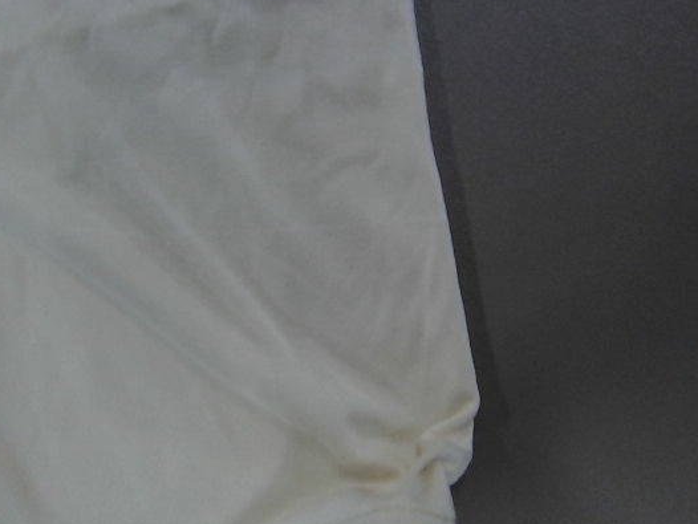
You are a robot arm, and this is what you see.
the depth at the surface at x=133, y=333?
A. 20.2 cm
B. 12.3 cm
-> A. 20.2 cm
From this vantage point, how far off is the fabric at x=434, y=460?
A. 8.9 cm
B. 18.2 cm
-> B. 18.2 cm
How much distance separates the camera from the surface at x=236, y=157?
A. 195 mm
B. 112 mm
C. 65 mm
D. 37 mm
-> A. 195 mm
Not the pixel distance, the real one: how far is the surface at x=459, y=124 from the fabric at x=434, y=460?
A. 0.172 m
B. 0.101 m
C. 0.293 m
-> B. 0.101 m
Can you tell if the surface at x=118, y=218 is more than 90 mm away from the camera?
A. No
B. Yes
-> B. Yes
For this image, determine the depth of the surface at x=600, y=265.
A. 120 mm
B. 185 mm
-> B. 185 mm
